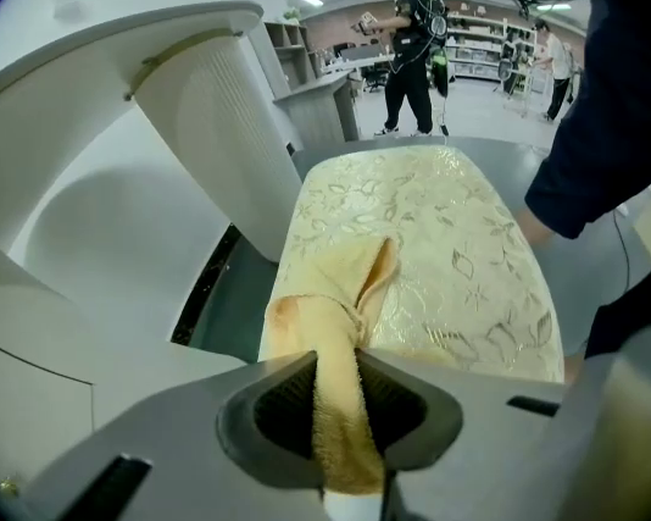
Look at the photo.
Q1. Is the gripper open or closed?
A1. It is closed on a piece of cloth.

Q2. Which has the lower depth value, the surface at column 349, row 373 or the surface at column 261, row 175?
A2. the surface at column 349, row 373

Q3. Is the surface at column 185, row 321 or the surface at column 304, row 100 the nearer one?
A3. the surface at column 185, row 321

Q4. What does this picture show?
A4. A gripper holds a yellowish cloth over a cream, floral-patterned padded surface, with a person's arm at the right and people and shelves in the room behind.

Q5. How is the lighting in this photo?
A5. Bright indoor lighting

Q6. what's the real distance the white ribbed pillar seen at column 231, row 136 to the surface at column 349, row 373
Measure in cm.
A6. 47.5 centimetres

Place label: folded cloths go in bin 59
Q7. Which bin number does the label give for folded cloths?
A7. Bin 59

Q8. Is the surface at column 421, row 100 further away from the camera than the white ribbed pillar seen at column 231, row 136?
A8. yep

